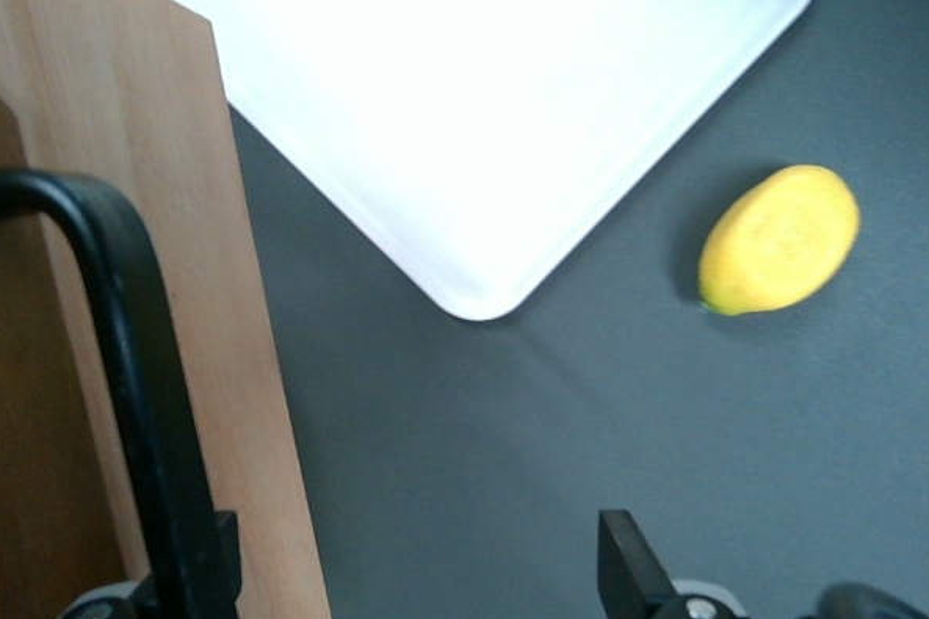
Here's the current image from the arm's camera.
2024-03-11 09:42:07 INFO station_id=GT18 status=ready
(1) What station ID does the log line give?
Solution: The station ID is GT18.
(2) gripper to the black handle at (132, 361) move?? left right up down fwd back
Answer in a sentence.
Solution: Shift 4.3 cm left, 5.2 cm up and 5.0 cm back.
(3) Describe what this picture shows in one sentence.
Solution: A yellow lemon-like fruit lies on a dark grey surface near the rounded corner of a flat white object, with a wooden panel and a curved black handle on the left.
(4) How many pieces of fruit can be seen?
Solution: Just one.
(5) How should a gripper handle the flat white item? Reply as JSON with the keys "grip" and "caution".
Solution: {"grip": "hold it by an edge and keep it level", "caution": "avoid squeezing hard or knocking it against nearby things"}
